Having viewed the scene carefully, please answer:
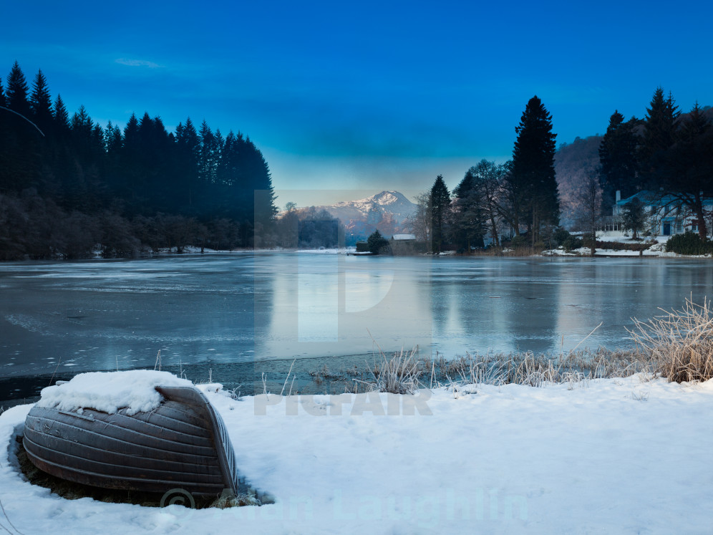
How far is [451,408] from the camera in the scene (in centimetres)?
510

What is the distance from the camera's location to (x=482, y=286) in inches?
754

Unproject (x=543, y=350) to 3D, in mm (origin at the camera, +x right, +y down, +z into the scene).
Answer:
(2760, 1225, 8123)

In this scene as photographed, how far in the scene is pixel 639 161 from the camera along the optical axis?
69.1 m

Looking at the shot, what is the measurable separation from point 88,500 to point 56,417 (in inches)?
21.5

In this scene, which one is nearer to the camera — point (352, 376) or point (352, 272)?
point (352, 376)

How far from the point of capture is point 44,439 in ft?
10.8

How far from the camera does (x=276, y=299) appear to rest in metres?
14.6

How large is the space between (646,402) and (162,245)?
217 feet

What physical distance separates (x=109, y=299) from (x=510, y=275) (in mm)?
16918

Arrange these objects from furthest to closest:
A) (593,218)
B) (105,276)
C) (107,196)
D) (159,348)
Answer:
(107,196), (593,218), (105,276), (159,348)

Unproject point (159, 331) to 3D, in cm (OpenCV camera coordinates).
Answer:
(-352, 115, 966)

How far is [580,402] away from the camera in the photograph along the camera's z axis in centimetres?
521

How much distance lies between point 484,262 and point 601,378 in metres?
34.6

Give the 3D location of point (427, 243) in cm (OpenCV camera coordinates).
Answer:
(793, -266, 6167)

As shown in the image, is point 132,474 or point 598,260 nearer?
point 132,474

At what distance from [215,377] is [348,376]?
1604 mm

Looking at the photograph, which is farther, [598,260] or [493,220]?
[493,220]

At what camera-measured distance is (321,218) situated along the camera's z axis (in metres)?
50.5

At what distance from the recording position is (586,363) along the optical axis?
7.11m

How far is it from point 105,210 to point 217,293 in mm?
45893

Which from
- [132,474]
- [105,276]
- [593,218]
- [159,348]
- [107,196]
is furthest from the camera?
[107,196]

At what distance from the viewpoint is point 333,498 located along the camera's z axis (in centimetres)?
324
